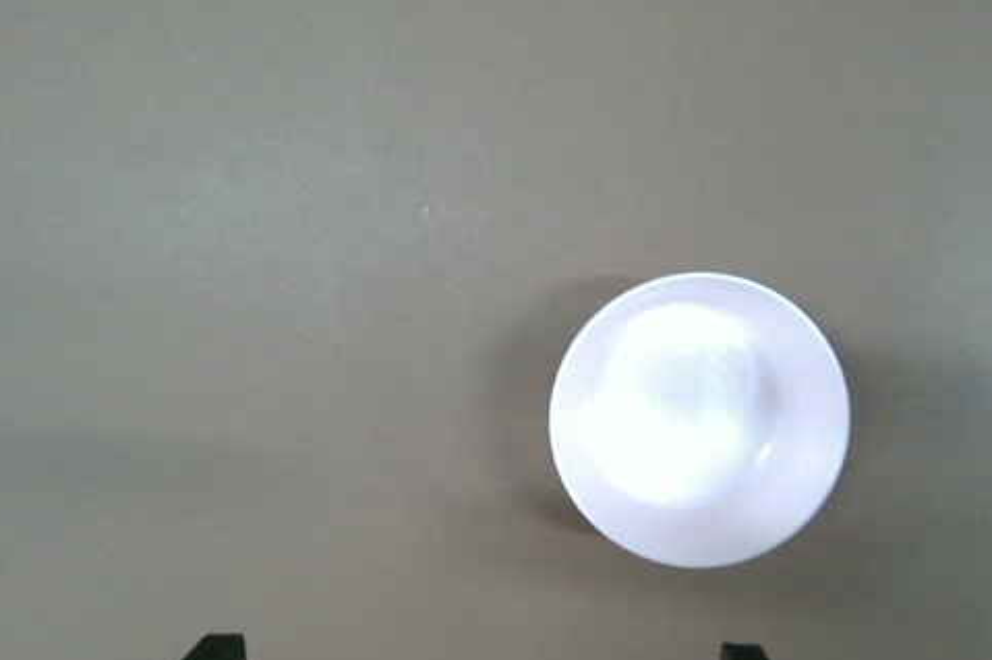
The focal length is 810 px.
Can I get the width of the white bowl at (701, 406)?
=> Maybe 12.5 cm.
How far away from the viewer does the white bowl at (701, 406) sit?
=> Somewhere near 35.3 cm.
